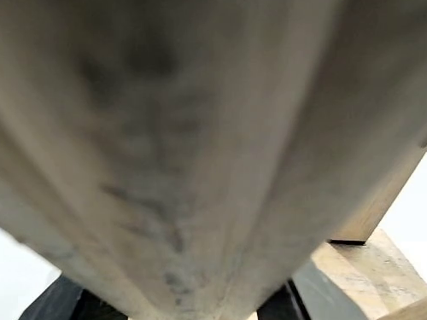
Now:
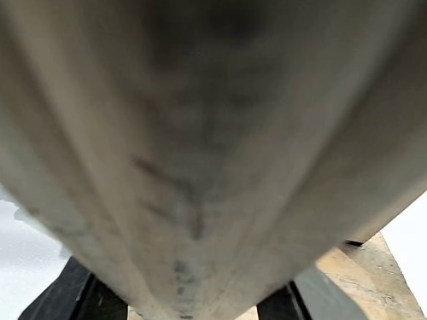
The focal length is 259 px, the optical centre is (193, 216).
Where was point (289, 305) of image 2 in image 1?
on the gripper
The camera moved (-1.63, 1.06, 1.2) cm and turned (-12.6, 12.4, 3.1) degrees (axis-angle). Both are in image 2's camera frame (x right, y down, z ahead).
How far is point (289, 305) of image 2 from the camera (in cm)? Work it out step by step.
Same point in image 1: it moves with the camera, so can't triangulate
Estimated depth ≈ 6.3 cm
